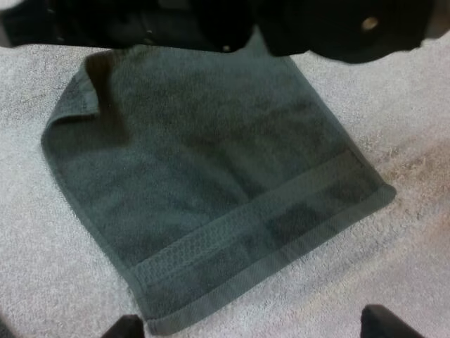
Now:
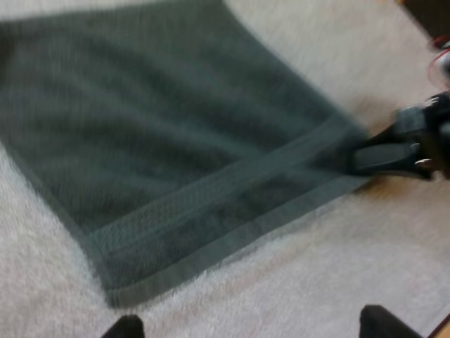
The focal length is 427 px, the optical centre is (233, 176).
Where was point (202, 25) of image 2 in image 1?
[256, 63]
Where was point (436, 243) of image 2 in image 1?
out of view
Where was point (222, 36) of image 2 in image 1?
[275, 71]
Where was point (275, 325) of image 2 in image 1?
out of view
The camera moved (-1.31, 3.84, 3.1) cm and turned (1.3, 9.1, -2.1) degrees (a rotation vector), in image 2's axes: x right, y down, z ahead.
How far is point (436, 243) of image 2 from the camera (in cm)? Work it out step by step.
Match in image 1: out of view, so can't triangulate
Estimated depth ≈ 41.1 cm
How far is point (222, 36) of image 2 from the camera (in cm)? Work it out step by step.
Match in image 1: (275, 71)
Lens distortion: small
With the camera's turn undone = (275, 71) rotated by (-1.3, -9.1, 2.1) degrees = (211, 82)
Disparity in y = 82 − 36 = 46 px
Pixels from centre = 82 − 176 = -94 px
Depth = (focal length × move down − pixels from centre × move ahead) ÷ disparity = (427 × 3.84 − (-94) × 3.1) ÷ 46 = (1639.68 − (-291.4)) ÷ 46 = 1931.08 ÷ 46 = 42.0 cm
